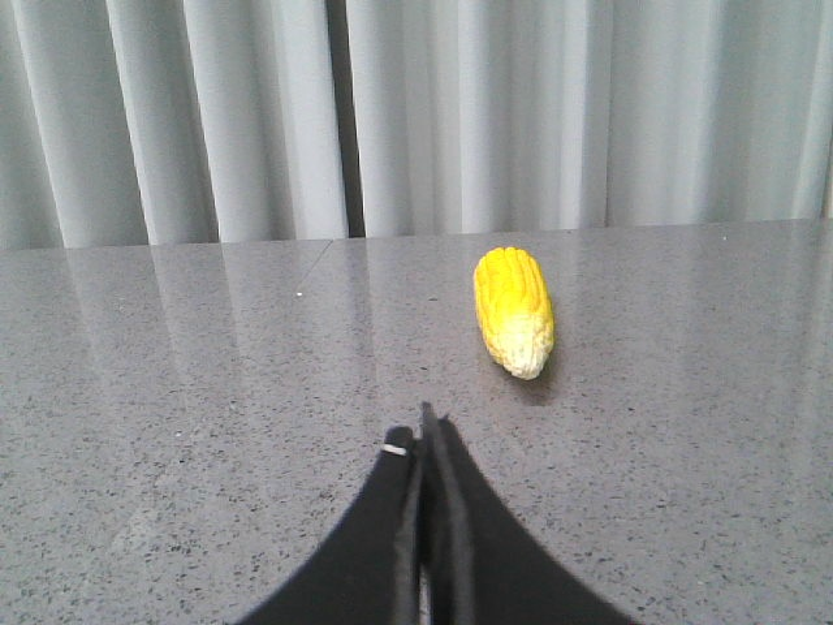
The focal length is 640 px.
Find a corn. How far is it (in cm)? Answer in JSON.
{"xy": [514, 311], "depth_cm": 37.7}
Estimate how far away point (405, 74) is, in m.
0.72
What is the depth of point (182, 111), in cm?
74.6
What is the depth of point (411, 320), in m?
0.49
